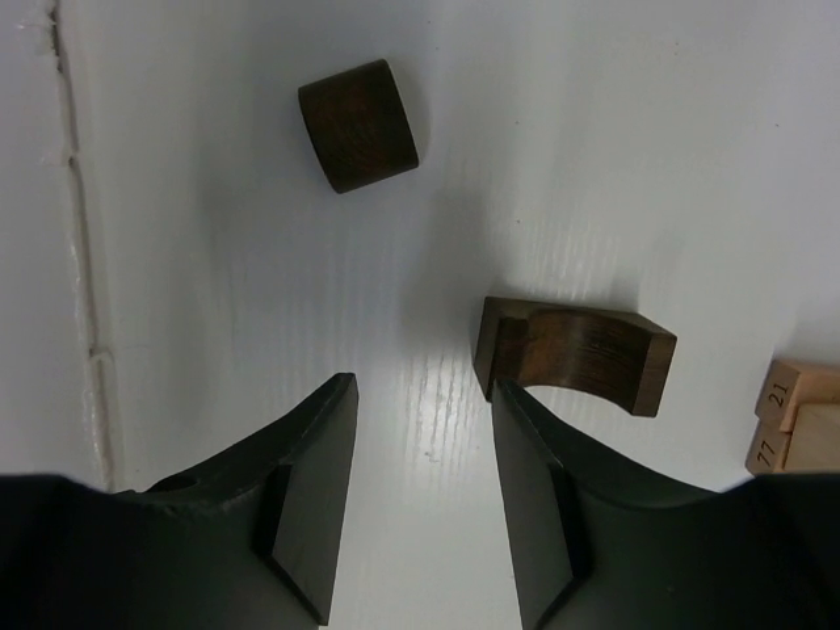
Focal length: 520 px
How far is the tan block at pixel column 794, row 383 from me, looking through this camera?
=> about 7.5 inches
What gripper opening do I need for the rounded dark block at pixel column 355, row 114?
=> about 1.2 inches
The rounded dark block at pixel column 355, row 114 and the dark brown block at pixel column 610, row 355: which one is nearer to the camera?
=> the rounded dark block
